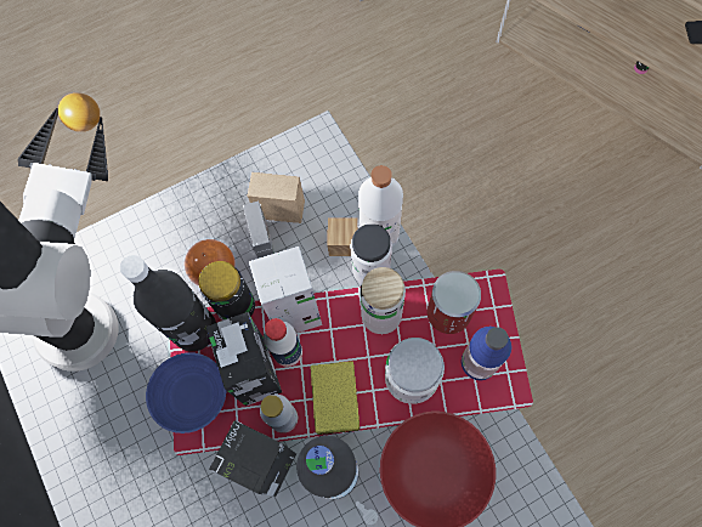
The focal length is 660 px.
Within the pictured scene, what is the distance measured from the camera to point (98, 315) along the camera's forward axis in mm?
1081

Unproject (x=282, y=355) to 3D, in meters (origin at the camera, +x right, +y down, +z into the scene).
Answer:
(-0.103, 0.138, 0.997)

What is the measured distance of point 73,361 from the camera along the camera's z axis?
105.5cm

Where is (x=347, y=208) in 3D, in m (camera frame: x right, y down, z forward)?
(-0.005, -0.098, 1.173)

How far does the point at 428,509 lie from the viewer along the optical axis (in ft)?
3.219

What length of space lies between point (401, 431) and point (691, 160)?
1511mm

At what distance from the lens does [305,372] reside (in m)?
1.071

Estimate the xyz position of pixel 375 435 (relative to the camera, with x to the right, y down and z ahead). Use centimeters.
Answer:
(3.9, 27.0, 103.4)

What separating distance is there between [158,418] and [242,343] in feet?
0.712

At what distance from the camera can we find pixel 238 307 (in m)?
1.031

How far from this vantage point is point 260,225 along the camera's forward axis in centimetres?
107.4

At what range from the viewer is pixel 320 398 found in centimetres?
102.5

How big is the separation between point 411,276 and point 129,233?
49.8cm

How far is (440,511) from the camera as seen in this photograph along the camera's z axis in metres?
0.978

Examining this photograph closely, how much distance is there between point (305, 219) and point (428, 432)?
422 mm

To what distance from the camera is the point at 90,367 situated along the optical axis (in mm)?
1081
